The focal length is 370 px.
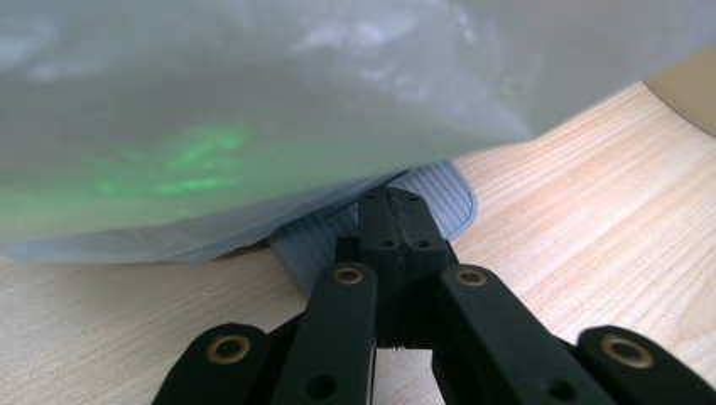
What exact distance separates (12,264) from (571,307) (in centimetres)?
19.0

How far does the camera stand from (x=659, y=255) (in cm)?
15.4

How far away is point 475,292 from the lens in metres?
0.067

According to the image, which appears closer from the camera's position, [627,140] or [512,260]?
[512,260]

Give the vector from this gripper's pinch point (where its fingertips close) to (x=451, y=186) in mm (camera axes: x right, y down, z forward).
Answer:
(24, -13, 20)

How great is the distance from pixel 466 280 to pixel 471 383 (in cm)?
1.9

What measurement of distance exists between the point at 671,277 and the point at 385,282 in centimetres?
14.1

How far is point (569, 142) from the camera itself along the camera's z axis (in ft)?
0.596

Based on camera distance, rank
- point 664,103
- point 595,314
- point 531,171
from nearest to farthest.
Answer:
point 595,314, point 531,171, point 664,103

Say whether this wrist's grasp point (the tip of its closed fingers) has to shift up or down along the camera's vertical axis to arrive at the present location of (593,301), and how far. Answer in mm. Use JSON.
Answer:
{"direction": "down", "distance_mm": 30}

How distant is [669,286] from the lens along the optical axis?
146mm

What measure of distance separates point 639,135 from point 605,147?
0.028 meters

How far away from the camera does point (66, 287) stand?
0.115m

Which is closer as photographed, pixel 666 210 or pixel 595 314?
pixel 595 314

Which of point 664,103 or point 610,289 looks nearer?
point 610,289

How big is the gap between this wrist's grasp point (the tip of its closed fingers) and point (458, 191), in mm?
35

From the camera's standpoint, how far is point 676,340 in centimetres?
13.5

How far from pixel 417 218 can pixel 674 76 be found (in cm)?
20.8

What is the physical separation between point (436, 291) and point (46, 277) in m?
0.122

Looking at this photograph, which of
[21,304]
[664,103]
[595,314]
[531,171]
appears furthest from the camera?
[664,103]

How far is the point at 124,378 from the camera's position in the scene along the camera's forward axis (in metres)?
0.106

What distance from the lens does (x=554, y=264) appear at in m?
0.144

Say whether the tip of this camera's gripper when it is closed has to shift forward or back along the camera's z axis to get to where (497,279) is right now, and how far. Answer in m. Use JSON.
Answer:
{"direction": "back", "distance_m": 0.042}

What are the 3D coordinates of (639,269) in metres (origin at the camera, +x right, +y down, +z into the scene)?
(0.115, 0.027, 0.149)

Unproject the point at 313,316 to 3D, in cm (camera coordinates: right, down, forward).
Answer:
(-0.7, 1.9, 6.0)

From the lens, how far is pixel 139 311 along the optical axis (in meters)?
0.115

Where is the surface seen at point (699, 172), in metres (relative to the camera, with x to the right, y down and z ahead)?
(0.176, -0.015, 0.188)
